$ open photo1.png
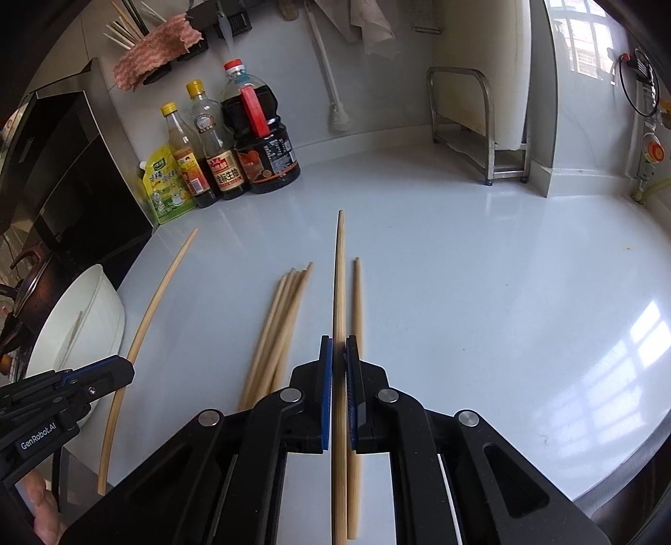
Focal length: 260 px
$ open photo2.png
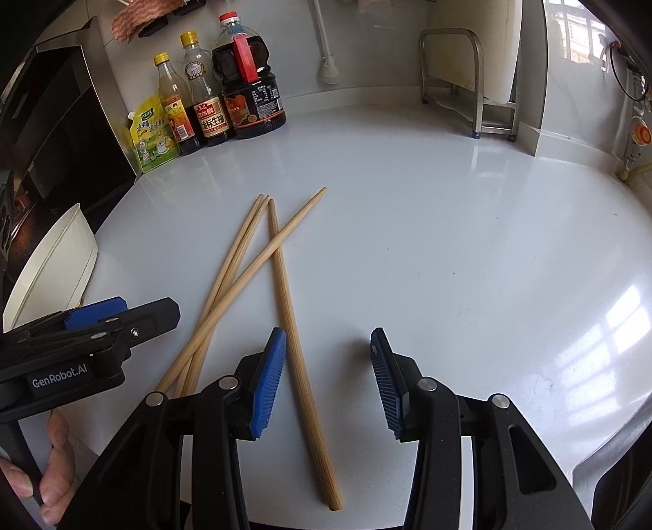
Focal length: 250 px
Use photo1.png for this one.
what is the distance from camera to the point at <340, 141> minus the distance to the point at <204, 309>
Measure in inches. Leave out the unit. 7.7
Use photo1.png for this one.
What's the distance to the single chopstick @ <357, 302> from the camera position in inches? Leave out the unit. 8.6
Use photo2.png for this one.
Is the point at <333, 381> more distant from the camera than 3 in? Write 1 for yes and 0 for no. 1
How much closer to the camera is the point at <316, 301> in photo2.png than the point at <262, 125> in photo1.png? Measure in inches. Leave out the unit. 7.7
